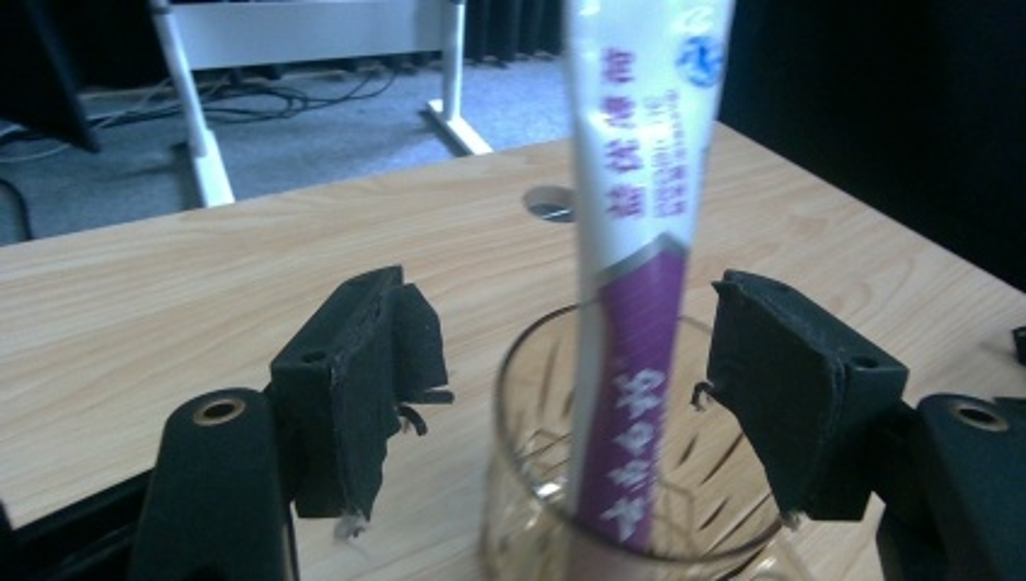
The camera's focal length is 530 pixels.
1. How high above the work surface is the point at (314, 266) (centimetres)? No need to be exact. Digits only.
0
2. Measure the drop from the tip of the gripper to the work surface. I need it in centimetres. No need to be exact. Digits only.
13
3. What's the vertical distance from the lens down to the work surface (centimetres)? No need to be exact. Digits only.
21
